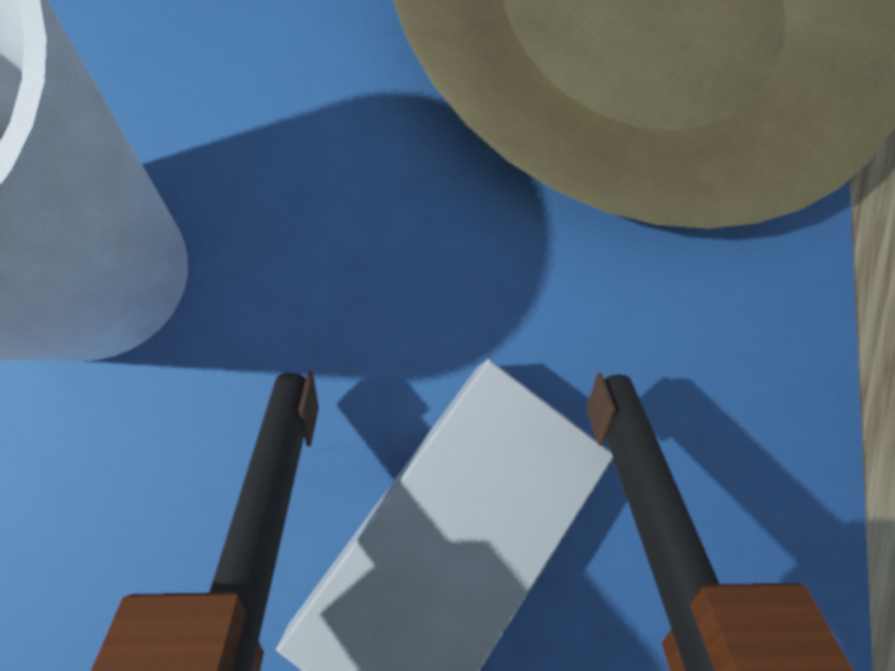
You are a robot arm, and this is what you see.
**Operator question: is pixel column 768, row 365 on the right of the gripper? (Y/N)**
Y

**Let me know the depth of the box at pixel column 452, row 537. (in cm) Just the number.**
14.5

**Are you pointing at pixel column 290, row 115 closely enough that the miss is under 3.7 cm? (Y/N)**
N

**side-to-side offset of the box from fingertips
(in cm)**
0.2 to the left

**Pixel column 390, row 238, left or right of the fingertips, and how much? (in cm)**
2.0 to the left

